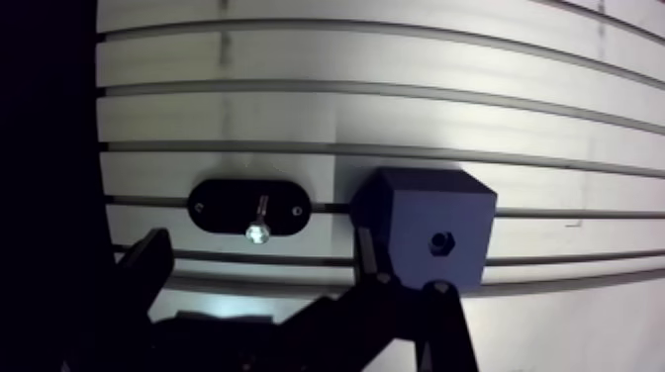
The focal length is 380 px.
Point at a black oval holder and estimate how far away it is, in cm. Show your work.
Location: (223, 202)
Edge pixels: (187, 205), (311, 209)
Span in pixels = √((311 − 187)² + (209 − 205)²) = 124 px
Actual span ≈ 10.3 cm
Distance = focal length × actual span / span in pixels = 380 × 10.3 / 124 = 31.6 cm
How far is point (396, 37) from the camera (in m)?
0.276
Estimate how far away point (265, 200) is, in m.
0.297
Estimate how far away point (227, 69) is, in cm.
28.2
